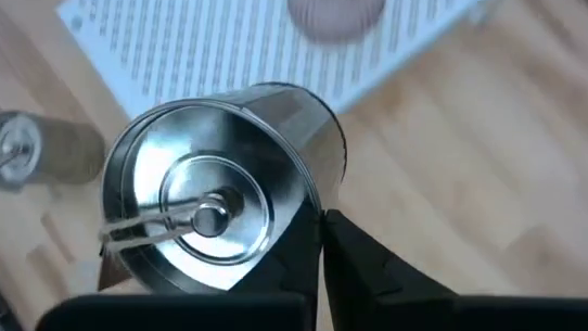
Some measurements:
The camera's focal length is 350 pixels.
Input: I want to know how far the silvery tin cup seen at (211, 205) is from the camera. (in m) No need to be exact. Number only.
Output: 0.12
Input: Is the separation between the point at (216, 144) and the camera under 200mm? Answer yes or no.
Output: Yes
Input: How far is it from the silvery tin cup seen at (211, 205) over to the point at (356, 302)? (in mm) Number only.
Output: 65
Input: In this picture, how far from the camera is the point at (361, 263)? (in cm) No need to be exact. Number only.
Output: 7
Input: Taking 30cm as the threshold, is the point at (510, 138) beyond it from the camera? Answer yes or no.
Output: Yes
